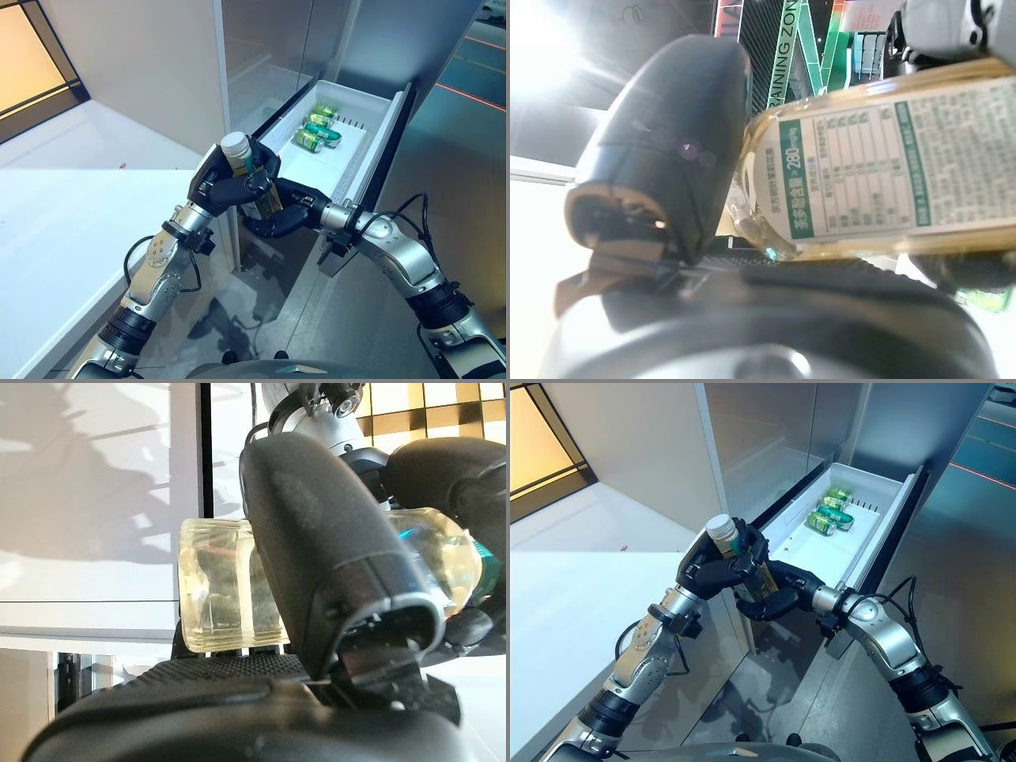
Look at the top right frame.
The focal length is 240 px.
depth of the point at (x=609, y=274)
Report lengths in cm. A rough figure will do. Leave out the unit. 5
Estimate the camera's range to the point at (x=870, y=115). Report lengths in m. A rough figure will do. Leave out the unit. 0.08
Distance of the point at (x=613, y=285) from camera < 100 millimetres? Yes.
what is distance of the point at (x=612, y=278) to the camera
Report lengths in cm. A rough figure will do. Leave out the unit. 5
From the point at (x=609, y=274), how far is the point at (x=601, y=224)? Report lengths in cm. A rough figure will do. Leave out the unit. 1
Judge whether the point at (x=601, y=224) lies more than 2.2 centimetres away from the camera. Yes.
